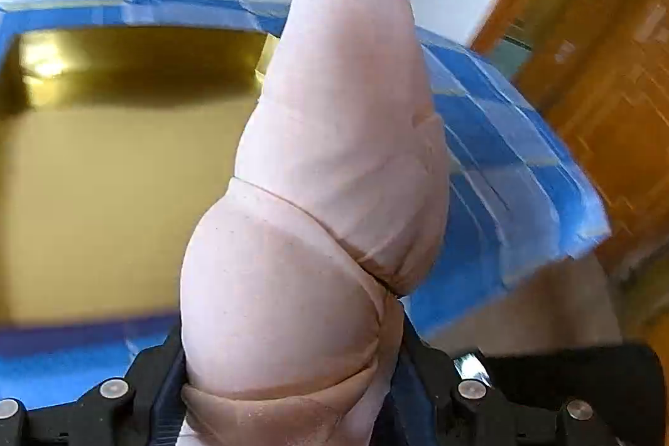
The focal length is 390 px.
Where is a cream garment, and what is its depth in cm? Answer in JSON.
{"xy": [326, 224], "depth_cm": 8.5}
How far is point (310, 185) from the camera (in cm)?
8.4
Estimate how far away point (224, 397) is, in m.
0.085
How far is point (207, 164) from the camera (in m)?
0.360
